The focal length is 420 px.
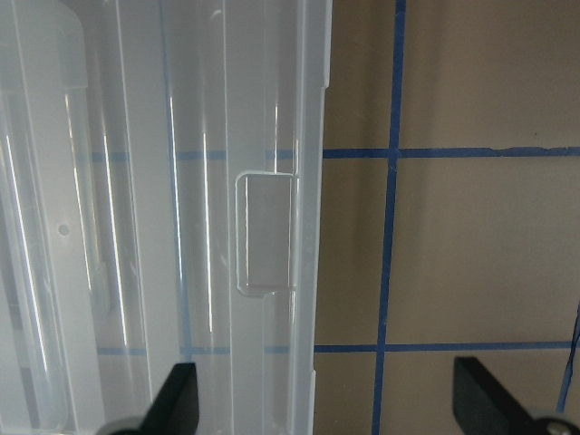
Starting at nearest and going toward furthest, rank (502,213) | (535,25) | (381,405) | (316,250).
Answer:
(316,250) → (535,25) → (502,213) → (381,405)

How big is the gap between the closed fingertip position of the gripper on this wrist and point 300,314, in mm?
124

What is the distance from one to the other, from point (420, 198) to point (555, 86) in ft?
0.58

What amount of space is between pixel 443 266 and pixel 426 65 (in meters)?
0.22

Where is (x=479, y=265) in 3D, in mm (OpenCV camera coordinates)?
(217, 56, 487)

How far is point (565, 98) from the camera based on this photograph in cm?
43.4

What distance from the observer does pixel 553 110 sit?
0.44 meters

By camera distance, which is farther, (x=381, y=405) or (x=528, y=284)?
(x=381, y=405)

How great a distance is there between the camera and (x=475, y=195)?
18.21 inches

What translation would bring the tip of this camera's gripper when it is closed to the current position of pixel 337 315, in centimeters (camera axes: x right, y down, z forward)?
(4.3, 6.0, 34.4)

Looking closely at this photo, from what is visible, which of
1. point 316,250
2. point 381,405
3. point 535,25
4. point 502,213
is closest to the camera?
point 316,250

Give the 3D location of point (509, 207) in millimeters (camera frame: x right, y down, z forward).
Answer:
(241, -12, 466)

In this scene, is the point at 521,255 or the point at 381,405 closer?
the point at 521,255

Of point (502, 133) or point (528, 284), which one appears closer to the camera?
point (502, 133)

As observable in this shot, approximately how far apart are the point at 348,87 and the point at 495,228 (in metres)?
0.23

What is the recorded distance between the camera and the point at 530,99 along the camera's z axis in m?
0.43

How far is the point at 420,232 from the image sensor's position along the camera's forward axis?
475 millimetres

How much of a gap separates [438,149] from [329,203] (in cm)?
12.8

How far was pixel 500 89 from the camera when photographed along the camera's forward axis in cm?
43.1

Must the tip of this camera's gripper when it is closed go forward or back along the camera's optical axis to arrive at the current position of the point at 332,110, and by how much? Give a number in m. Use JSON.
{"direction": "forward", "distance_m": 0.276}

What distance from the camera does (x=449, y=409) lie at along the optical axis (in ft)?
1.79

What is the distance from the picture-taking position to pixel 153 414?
11.3cm

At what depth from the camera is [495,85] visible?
43.0cm

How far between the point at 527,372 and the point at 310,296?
1.331 feet

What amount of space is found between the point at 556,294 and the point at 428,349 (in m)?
0.16

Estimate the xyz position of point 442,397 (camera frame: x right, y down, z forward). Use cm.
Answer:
(19.3, 23.0, 53.9)

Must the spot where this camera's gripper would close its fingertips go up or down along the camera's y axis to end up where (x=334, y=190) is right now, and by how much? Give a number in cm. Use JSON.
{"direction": "up", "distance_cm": 8.7}
